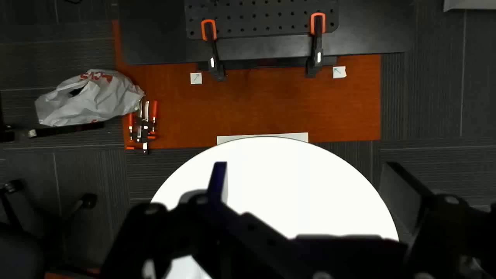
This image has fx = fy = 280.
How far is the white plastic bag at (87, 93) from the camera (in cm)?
117.5
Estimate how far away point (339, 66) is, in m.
1.29
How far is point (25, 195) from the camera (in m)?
1.43
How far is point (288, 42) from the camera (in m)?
0.59
